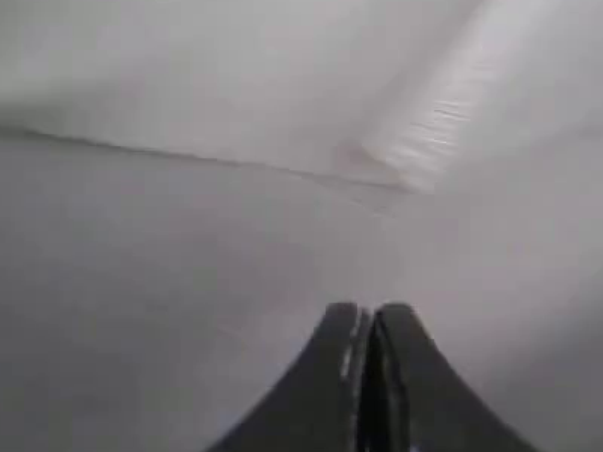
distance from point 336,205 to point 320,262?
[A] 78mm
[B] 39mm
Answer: A
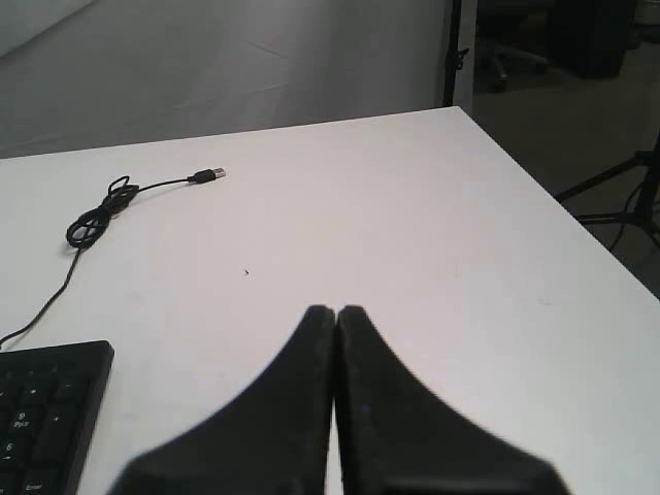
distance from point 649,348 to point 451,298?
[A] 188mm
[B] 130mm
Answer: B
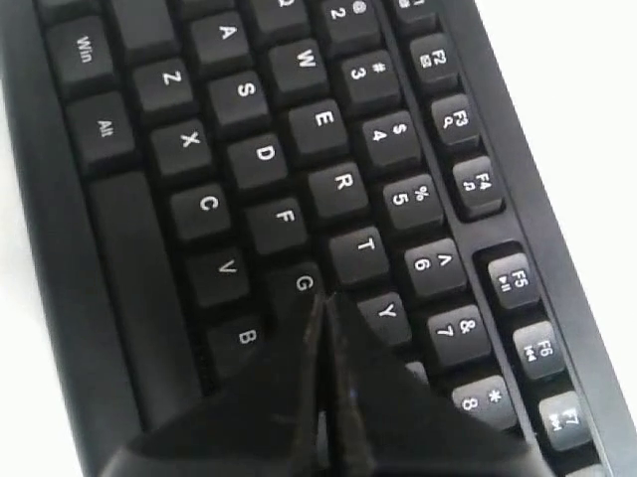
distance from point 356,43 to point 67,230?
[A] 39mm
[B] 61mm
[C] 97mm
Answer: C
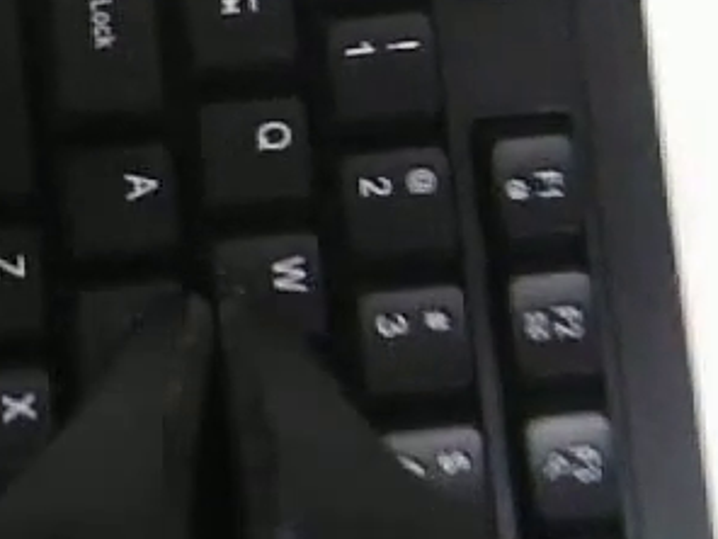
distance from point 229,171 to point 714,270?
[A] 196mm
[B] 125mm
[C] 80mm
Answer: C
